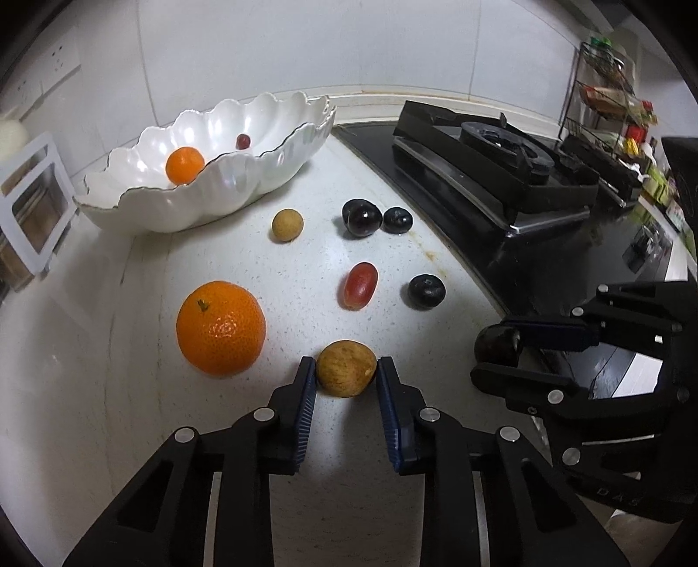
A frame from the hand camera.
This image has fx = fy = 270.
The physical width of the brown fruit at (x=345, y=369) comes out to 25 mm.
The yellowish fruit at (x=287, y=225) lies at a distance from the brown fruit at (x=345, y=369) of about 111 mm.
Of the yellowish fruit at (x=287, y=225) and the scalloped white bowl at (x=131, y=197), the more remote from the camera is the yellowish fruit.
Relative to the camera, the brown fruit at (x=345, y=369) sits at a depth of 108 mm.
